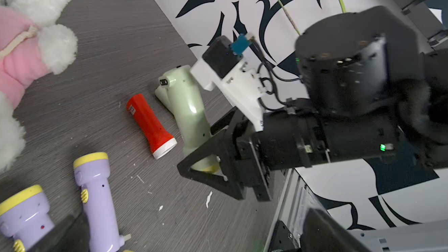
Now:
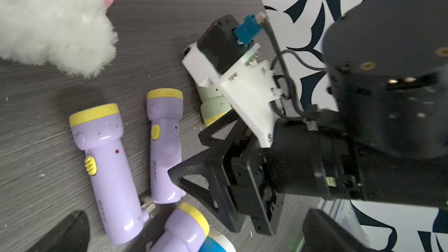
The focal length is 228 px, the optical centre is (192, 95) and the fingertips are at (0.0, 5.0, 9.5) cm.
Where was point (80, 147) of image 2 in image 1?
[7, 235]
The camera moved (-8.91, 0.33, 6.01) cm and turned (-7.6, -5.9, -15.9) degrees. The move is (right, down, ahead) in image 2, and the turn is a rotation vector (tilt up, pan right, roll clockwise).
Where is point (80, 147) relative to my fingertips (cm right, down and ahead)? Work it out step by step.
In image 1: (7, 235)
Lens distortion: small
With the camera's turn undone = (7, 235) rotated by (7.6, 5.9, 15.9) degrees = (28, 143)
Shift in x = 28 − 80 = -52 px
Pixels from centre = 28 − 192 = -164 px
Depth = (focal length × move right − pixels from centre × move ahead) / shift = (228 × (-8.91) − (-164) × 6.01) / (-52) = (-2031.48 − (-985.64)) / (-52) = -1045.84 / (-52) = 20.1 cm
Right of the camera ≈ -9.9 cm
Down from the camera ≈ 4.3 cm
Offset = (right, down, depth) − fingertips = (-9.9, 4.3, 20.1) − (0.0, 5.0, 9.5) = (-9.9, -0.7, 10.6) cm
If I closed now, would that point be between the fingertips? no
